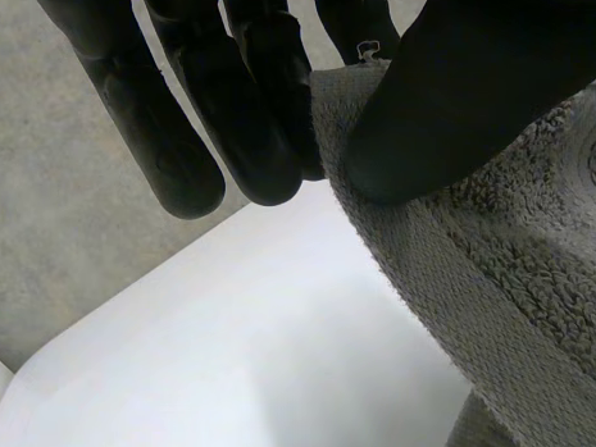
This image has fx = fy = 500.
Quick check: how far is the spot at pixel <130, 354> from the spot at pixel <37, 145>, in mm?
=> Around 272 mm
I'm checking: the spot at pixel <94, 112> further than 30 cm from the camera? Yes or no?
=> Yes
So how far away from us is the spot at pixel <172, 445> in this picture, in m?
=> Around 0.306 m
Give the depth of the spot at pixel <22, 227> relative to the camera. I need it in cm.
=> Around 58.8 cm
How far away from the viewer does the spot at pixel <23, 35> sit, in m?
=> Around 0.536 m
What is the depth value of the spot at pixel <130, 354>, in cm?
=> Around 45.2 cm
